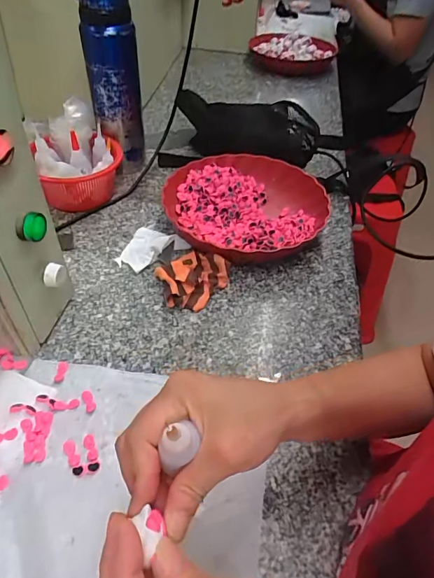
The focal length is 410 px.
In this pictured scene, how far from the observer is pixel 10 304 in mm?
386

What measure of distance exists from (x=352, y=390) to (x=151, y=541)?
0.177 metres

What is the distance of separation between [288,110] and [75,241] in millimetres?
460

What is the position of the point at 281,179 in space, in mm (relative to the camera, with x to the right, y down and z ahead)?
(108, -185, 686)

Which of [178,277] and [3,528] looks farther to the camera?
[178,277]

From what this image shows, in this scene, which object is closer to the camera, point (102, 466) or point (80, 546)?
point (80, 546)

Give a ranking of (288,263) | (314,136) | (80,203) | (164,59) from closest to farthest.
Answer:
(288,263) < (80,203) < (314,136) < (164,59)

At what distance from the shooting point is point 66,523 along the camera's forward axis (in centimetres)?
33.0

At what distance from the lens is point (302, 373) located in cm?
45.5

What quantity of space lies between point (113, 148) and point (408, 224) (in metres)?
0.953

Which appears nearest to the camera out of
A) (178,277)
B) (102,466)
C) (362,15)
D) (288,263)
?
(102,466)

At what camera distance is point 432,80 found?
1.383 metres

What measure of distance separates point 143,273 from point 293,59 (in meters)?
0.921

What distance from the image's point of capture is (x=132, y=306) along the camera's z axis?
1.673 ft

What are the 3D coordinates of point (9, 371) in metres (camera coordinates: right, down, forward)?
(-0.214, 0.085, 0.419)

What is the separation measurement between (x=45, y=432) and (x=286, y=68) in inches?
43.63

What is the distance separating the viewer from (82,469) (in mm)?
365

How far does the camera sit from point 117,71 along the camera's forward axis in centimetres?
61.2

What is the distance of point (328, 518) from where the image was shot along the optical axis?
353mm

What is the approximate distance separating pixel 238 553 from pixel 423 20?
139.8 cm

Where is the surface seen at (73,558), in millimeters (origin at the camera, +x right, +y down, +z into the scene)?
(-110, 207, 311)

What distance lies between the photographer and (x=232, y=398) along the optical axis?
0.246m
